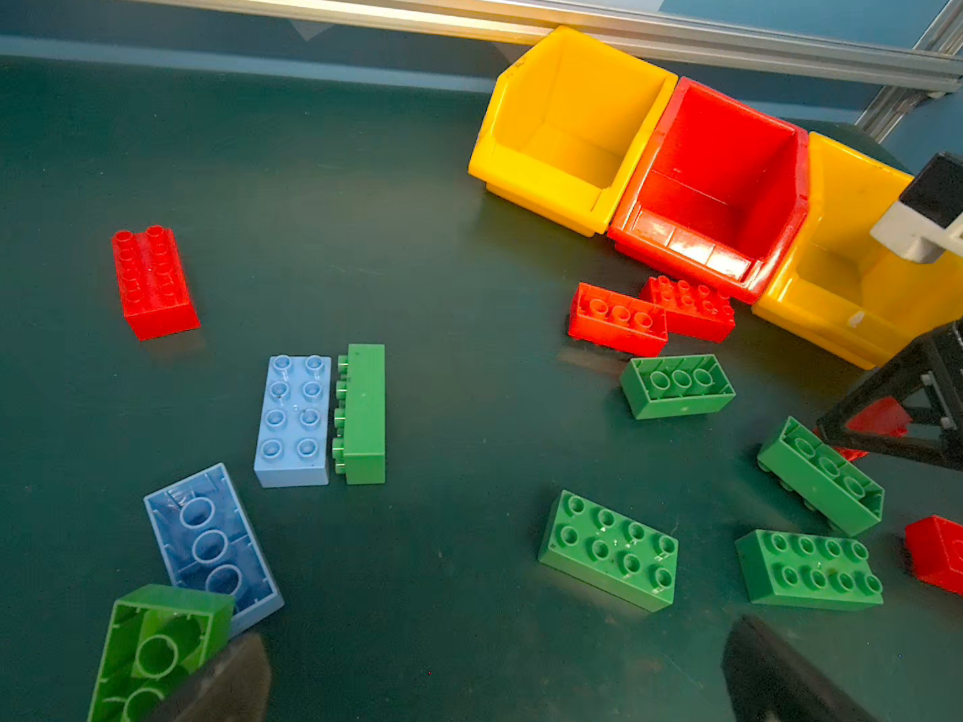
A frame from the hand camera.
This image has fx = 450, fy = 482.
Question: With pixel x increasing to the right, is the image centre's x minus the blue brick near column 206, row 538's x-coordinate positive or negative?
Answer: positive

Question: Which direction, right or left, must x grow across the image so that the blue brick near column 206, row 538 gets a smaller x than the green brick near column 601, row 547?
Answer: right

